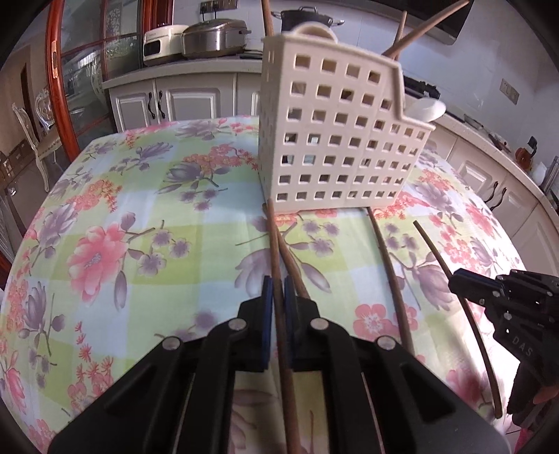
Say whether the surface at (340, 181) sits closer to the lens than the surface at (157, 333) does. no
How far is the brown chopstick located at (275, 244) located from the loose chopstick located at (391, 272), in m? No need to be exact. 0.10 m
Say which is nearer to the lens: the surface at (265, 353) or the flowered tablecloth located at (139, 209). the surface at (265, 353)
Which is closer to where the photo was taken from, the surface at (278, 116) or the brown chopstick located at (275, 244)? the surface at (278, 116)
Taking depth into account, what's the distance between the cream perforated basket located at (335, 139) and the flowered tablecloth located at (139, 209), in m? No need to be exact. 0.19 m
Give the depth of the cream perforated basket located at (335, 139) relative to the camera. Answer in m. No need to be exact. 0.15 m
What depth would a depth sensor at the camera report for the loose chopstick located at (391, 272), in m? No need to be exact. 0.16 m
